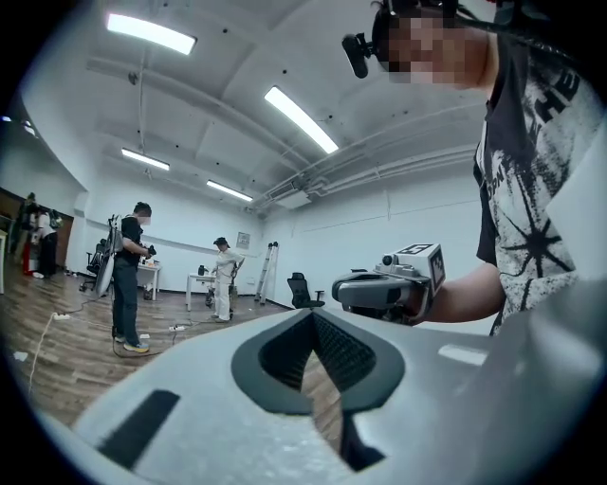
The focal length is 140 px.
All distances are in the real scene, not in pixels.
From the point at (368, 146) to the point at (385, 226) it is 1.71 metres.
Ranking the point at (419, 203) and the point at (368, 146) by depth, the farther comes out as the point at (368, 146).
Measured from the camera, the point at (370, 172) is 2.26 metres away.
